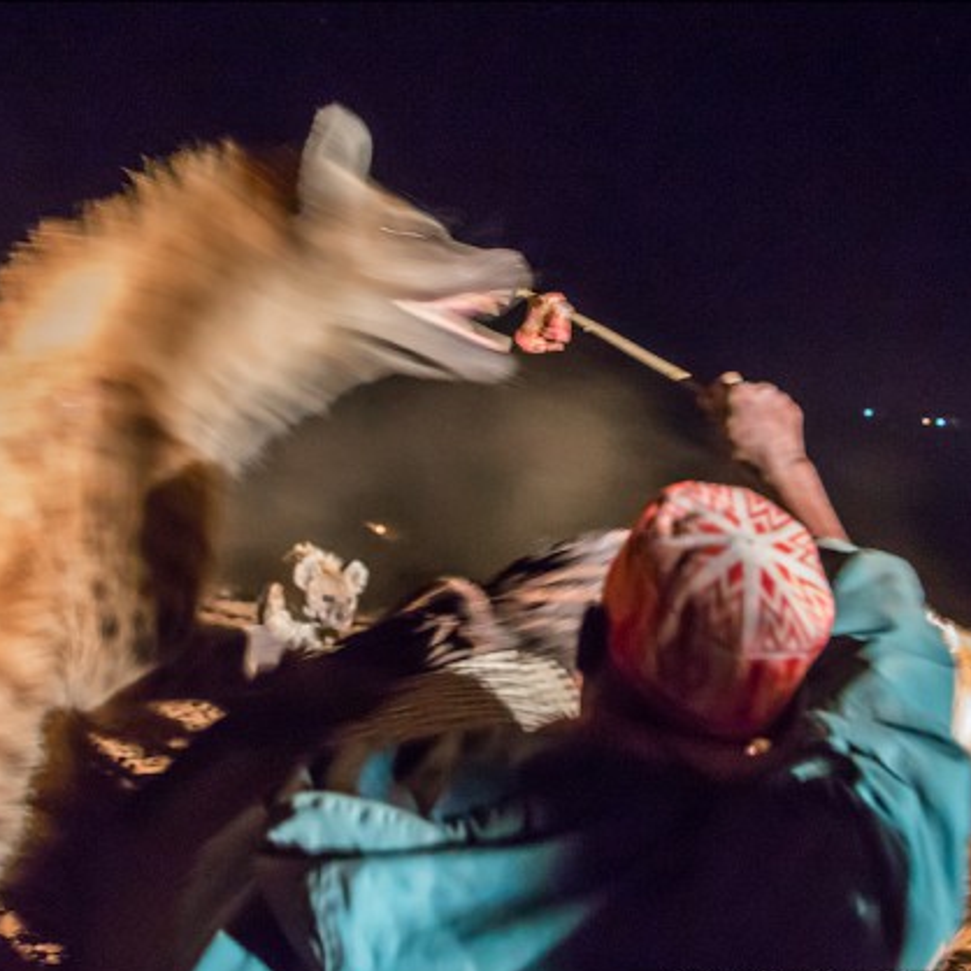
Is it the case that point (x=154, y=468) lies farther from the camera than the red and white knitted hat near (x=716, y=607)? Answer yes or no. Yes.
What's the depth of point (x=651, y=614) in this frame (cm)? 73.5 centimetres.
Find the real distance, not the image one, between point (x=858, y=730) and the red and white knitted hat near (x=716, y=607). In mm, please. 167 millimetres.
